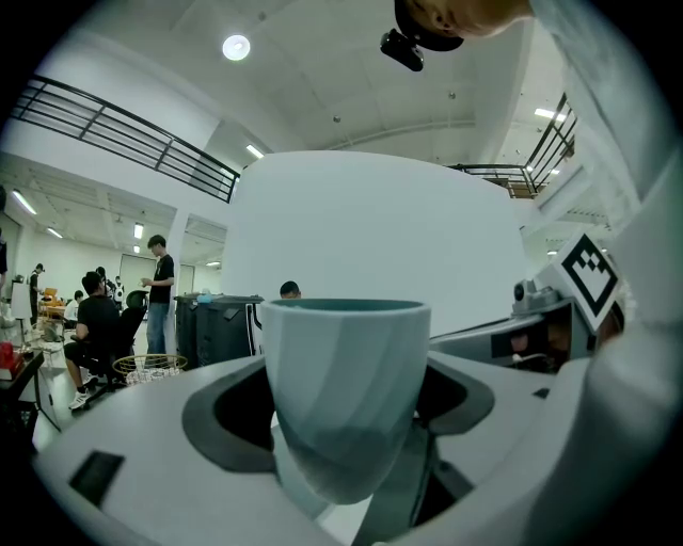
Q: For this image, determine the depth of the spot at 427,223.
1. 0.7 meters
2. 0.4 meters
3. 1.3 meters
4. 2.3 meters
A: 3
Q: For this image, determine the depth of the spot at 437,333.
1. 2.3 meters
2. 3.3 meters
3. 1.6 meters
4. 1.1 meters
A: 4
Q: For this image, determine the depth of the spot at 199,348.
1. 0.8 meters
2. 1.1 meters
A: 2
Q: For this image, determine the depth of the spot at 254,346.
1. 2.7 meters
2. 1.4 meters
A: 2
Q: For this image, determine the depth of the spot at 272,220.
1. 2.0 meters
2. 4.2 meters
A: 1
